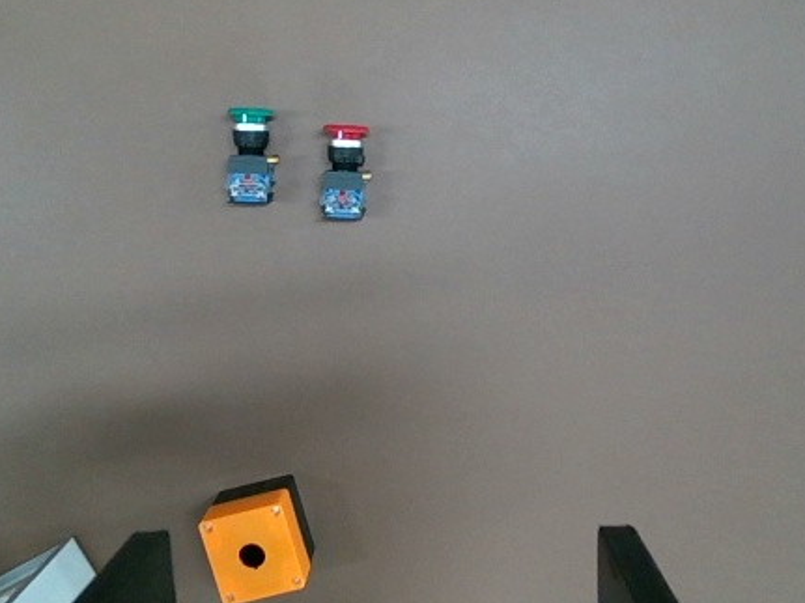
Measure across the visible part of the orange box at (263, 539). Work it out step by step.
Actual span ≈ 8.4 cm
Opposite edges: (207, 554), (306, 529)
Apparent span = √((306 − 207)² + (554 − 529)²) = 102 px
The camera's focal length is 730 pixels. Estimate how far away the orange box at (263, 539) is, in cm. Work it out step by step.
Depth = focal length × actual span / apparent span = 730 × 8.4 / 102 = 60.1 cm
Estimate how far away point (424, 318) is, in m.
0.644
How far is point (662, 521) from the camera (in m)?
0.675
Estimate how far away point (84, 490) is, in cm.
66.1
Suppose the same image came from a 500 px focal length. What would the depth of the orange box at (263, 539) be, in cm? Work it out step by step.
Depth = focal length × actual span / apparent span = 500 × 8.4 / 102 = 41.2 cm
